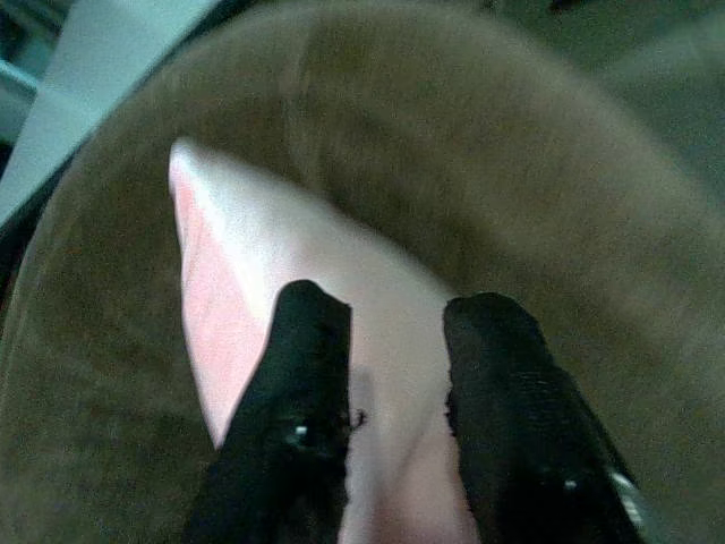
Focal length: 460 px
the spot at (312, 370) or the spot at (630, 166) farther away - the spot at (630, 166)
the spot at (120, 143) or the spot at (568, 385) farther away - the spot at (120, 143)
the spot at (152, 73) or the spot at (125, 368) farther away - the spot at (125, 368)
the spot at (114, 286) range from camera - 19.4 inches
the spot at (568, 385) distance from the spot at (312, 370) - 1.5 inches
